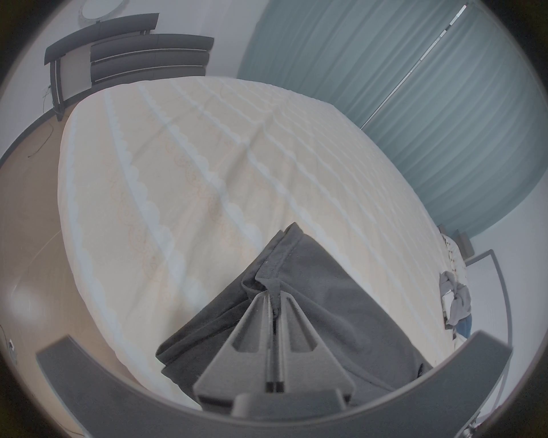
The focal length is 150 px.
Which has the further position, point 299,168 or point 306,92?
point 306,92

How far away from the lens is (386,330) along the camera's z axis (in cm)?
13.4

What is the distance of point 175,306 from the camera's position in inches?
3.44

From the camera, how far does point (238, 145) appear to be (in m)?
0.203

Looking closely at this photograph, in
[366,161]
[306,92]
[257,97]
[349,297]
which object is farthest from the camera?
[306,92]

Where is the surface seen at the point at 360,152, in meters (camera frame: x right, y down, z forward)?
(0.337, -0.254, 0.490)

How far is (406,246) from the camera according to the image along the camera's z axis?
1.008ft

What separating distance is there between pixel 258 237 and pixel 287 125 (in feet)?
0.996

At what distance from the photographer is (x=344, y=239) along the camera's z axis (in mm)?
206

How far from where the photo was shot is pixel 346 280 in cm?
15.3

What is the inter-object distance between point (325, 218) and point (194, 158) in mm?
194

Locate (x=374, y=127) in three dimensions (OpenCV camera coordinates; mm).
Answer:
(911, -831, 1045)

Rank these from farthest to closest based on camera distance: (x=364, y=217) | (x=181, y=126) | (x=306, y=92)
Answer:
(x=306, y=92)
(x=364, y=217)
(x=181, y=126)

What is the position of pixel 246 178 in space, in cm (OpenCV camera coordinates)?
(-3.4, -5.1, 18.2)

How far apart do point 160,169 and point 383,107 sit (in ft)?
5.296

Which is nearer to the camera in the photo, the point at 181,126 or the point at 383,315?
the point at 383,315

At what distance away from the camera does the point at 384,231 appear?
10.95 inches

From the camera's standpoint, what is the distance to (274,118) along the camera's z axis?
0.308 meters

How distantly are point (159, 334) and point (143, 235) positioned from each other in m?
0.079

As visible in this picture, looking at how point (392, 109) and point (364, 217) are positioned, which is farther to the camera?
point (392, 109)

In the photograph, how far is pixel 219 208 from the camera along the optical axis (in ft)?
0.480

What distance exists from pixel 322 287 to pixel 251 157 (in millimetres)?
191

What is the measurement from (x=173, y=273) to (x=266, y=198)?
128 mm
